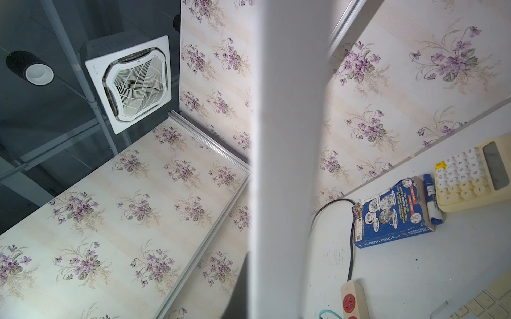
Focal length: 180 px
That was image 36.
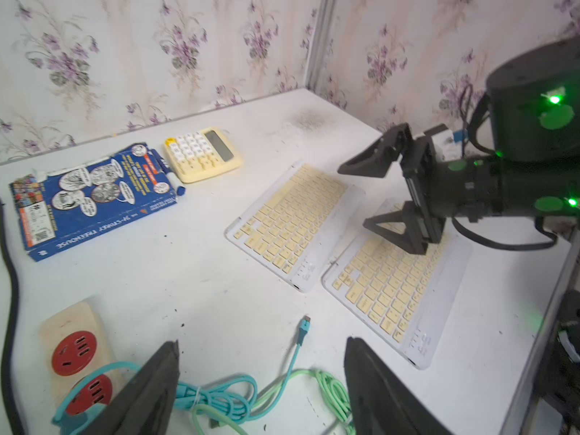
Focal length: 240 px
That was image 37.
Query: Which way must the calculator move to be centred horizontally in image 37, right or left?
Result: Right
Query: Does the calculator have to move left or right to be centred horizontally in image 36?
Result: Left
